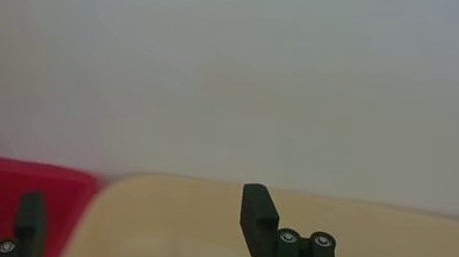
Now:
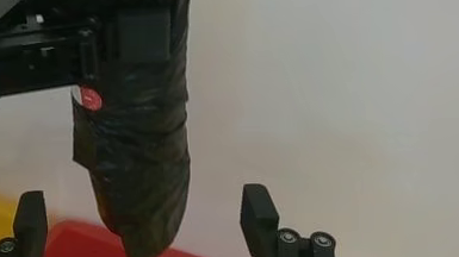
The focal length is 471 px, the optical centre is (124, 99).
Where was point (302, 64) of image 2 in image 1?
out of view
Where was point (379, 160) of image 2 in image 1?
[155, 65]
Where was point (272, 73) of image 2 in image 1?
[58, 4]
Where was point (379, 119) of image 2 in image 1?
[146, 32]
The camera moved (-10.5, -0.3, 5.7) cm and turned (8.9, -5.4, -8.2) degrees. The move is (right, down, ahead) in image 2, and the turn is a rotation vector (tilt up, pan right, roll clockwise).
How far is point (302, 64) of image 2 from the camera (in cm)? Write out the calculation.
Same point in image 1: out of view, so can't triangulate
Depth: about 29.3 cm
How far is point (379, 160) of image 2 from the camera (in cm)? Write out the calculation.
Same point in image 1: (155, 65)
Lens distortion: small
With the camera's turn undone = (155, 65) rotated by (-8.9, 5.4, 8.2) degrees = (199, 146)
Disparity in x = 199 - 379 = -180 px
Pixels from centre = 199 - 124 = 75 px
Depth = (focal length * move right - pixels from centre * move ahead) / disparity = (471 * (-10.5) - 75 * 5.7) / (-180) = (-4945.5 - 427.5) / (-180) = -5373 / (-180) = 29.9 cm
